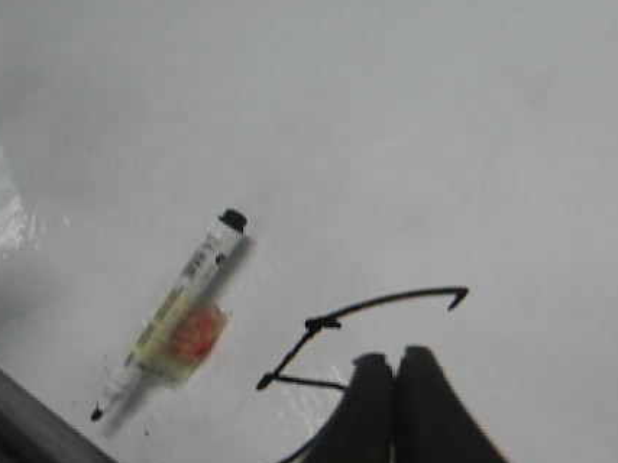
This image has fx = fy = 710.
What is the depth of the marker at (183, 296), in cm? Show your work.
Real size ≈ 12.4 cm
Edge pixels: (104, 414), (239, 214)
Apparent size = √((239 − 104)² + (414 − 214)²) = 241 px
Distance from the camera = focal length × real size ÷ apparent size = 710 × 12.4 ÷ 241 = 36.5 cm
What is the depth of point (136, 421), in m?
0.377
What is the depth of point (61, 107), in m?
0.514
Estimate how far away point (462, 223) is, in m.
0.328
